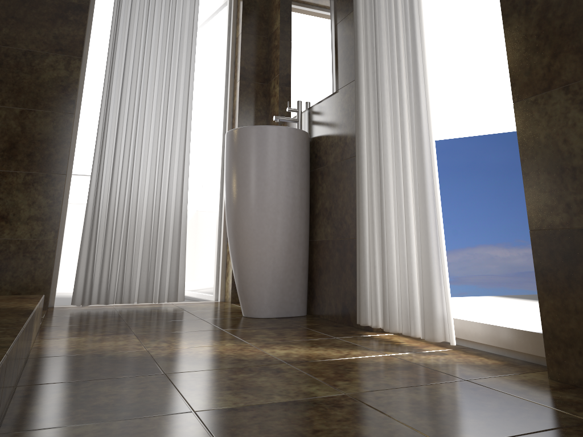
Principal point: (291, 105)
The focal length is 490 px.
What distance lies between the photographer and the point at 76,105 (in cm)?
304

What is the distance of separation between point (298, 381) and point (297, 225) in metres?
1.22

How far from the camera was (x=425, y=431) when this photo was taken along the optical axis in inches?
33.6

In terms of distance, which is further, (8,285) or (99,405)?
(8,285)

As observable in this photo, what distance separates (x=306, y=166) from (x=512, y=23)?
1.32 m

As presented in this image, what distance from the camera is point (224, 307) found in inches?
108

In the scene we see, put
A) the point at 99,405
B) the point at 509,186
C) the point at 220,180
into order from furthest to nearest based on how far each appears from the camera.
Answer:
the point at 509,186 > the point at 220,180 > the point at 99,405

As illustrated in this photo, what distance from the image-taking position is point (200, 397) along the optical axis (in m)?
1.04

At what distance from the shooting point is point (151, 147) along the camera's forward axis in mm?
3009

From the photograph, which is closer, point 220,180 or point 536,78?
point 536,78

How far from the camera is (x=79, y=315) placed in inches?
93.0

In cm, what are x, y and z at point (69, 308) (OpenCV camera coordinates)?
(-120, 110, 267)

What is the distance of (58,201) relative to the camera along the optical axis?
108 inches

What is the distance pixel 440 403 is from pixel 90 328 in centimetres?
149

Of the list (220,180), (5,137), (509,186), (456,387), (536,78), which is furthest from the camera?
(509,186)

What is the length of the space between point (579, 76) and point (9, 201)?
271cm

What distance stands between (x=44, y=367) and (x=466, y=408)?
105 centimetres

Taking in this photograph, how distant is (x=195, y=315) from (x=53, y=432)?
1.62 metres

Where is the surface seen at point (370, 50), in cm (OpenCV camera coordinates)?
(34, -24, 210)

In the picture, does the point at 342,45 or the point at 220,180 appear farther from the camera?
the point at 220,180

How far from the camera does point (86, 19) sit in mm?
3069

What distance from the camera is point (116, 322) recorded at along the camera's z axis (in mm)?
2143

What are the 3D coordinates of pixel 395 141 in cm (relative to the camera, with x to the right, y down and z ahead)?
(39, 14, 186)
